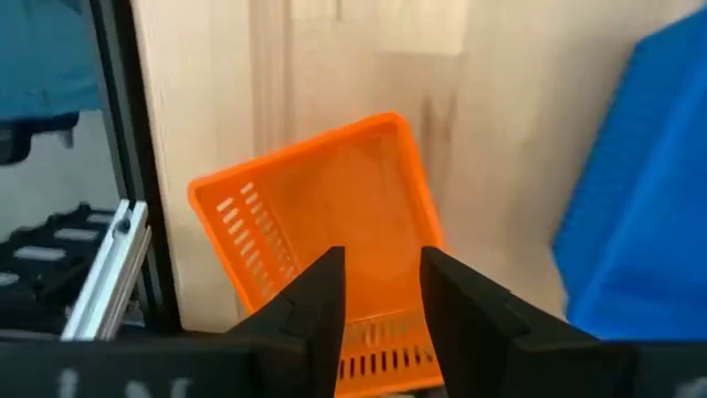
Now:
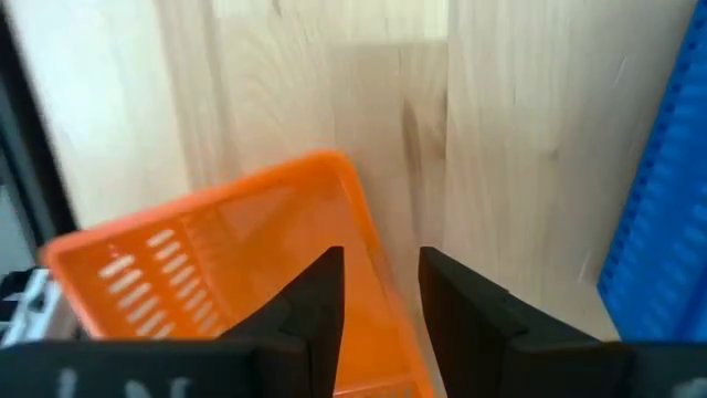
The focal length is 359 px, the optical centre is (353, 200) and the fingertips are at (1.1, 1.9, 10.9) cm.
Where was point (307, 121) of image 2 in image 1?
[351, 103]
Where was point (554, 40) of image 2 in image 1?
[536, 63]
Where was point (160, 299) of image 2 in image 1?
[250, 232]
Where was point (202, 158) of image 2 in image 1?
[267, 129]
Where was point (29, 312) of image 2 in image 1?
[115, 235]
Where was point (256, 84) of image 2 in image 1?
[316, 73]
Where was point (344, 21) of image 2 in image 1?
[388, 32]
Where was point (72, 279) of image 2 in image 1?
[202, 209]
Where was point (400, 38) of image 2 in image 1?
[427, 50]
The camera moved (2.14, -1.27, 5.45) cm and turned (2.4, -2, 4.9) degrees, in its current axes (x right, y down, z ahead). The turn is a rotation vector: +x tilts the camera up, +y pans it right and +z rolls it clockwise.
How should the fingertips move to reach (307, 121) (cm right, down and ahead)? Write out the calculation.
Same point in image 1: (351, 103)
Lens distortion: small
With the camera's turn undone = (351, 103) rotated by (-2.4, 2, -4.9) degrees = (356, 119)
Parallax in x = 356 - 307 = 49 px
Pixels from centre = 356 - 353 = 3 px
Depth = (focal length * move right - pixels from centre * move ahead) / parallax = (359 * 2.14 - 3 * 5.45) / 49 = (768.26 - 16.35) / 49 = 751.91 / 49 = 15.3 cm
Right of the camera = (x - centre x) * depth / focal length = (307 - 353) * 15.3 / 359 = -2.0 cm
Down from the camera = (y - centre y) * depth / focal length = (121 - 200) * 15.3 / 359 = -3.4 cm
From the fingertips = (right, down, depth) - fingertips = (-2.0, -3.4, 15.3) - (1.1, 1.9, 10.9) = (-3.1, -5.3, 4.4) cm
Between the fingers? no
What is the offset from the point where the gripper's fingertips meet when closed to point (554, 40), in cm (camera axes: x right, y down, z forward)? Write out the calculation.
Same point in image 1: (536, 63)
Lens distortion: small
With the camera's turn undone = (536, 63) rotated by (-2.4, 2, -4.9) degrees = (537, 62)
Parallax in y = 62 - 40 = 22 px
Pixels from centre = 62 - 200 = -138 px
Depth = (focal length * move down - pixels from centre * move ahead) / parallax = (359 * (-1.27) - (-138) * 5.45) / 22 = (-455.93 - (-752.1)) / 22 = 296.17 / 22 = 13.5 cm
Right of the camera = (x - centre x) * depth / focal length = (554 - 353) * 13.5 / 359 = 7.6 cm
Down from the camera = (y - centre y) * depth / focal length = (40 - 200) * 13.5 / 359 = -6.0 cm
From the fingertips = (right, down, depth) - fingertips = (7.6, -6.0, 13.5) - (1.1, 1.9, 10.9) = (6.5, -7.9, 2.6) cm
Between the fingers? no
